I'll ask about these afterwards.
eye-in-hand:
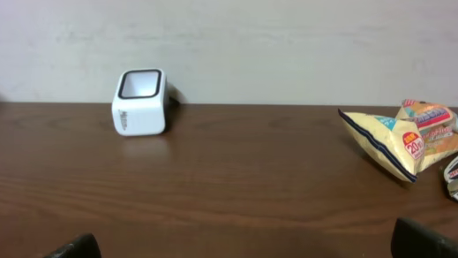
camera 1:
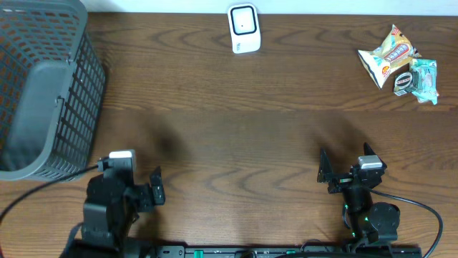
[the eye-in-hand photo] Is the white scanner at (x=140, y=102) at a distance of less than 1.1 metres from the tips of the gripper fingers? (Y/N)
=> Y
